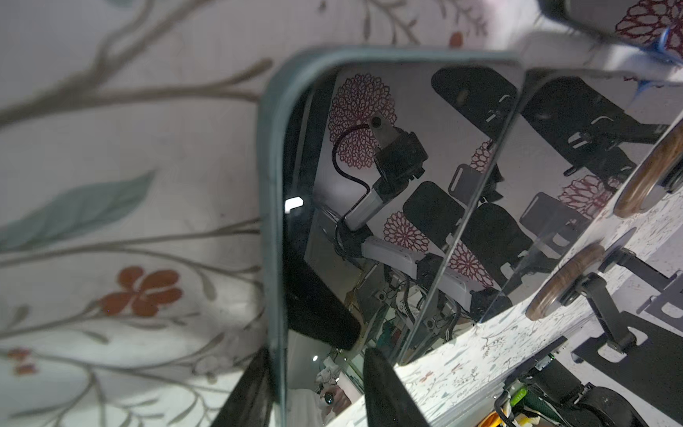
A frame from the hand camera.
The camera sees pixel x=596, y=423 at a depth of forty-eight centimetres.
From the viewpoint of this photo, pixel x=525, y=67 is eight centimetres away.
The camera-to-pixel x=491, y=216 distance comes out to eleven centimetres.
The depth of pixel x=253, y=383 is seven centimetres.
